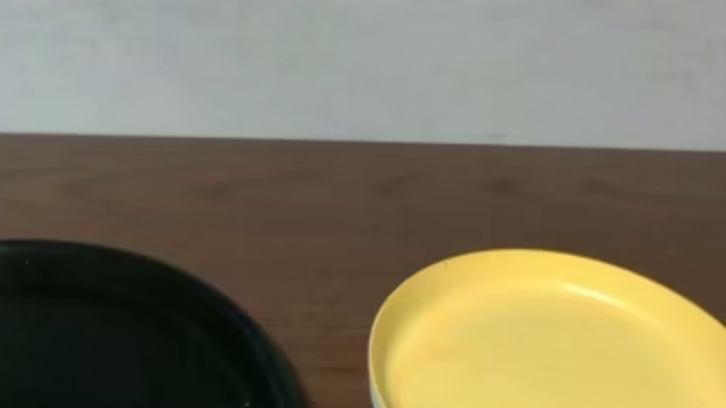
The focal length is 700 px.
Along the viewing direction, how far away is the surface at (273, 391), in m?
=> approximately 0.321 m
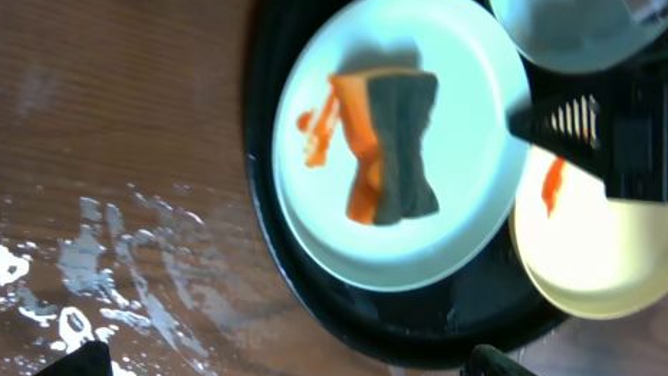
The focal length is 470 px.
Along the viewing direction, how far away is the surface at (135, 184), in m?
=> approximately 0.246 m
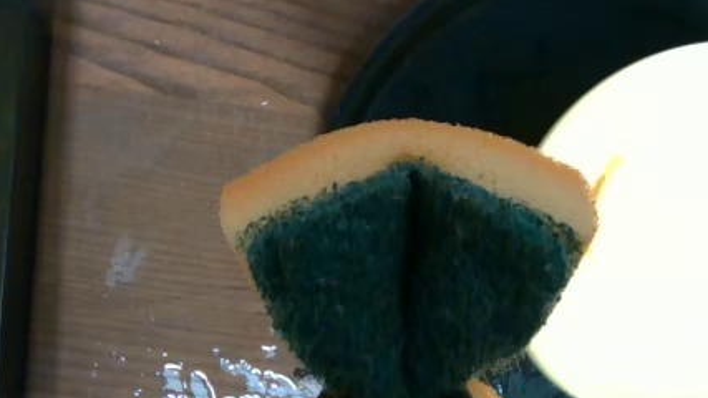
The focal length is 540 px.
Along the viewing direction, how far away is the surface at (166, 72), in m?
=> approximately 0.288 m
